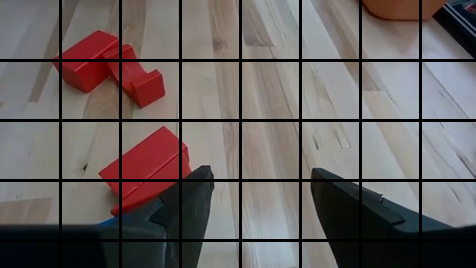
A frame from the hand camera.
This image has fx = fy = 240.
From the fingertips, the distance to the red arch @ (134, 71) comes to 20.5cm.
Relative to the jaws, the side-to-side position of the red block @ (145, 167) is 8.2cm to the left.
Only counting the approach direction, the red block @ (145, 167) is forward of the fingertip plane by 6.4cm.
